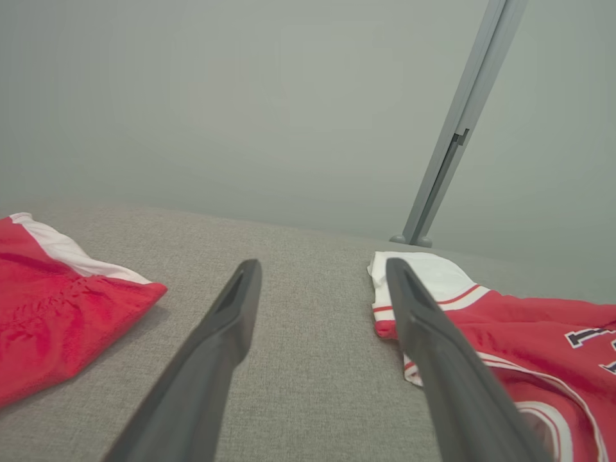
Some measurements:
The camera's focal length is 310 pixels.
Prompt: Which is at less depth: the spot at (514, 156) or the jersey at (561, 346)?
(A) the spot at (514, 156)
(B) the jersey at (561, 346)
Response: (B) the jersey at (561, 346)

